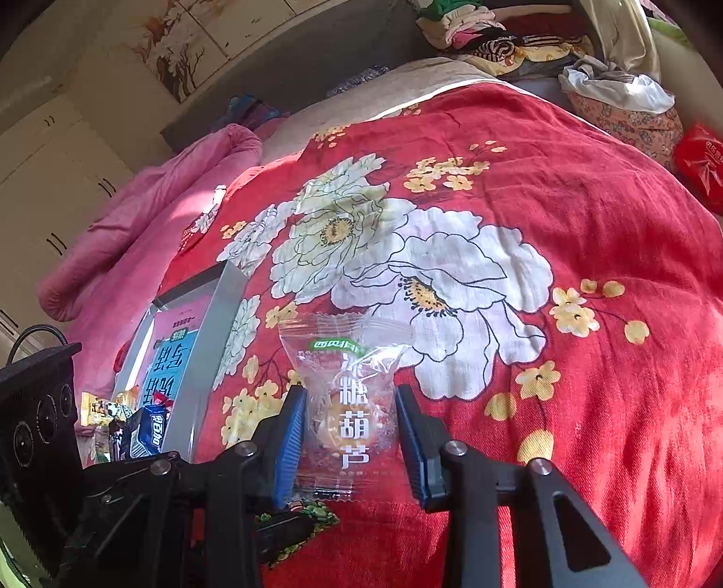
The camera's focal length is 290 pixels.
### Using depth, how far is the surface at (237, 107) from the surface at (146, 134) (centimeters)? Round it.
approx. 115 cm

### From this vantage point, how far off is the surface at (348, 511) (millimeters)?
approx. 121 mm

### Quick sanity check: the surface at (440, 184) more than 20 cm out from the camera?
yes

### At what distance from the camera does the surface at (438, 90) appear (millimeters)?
approx. 585 mm

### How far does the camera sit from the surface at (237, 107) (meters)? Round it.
approx. 1.59 m

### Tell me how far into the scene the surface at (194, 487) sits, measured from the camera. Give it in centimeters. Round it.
approx. 6 cm

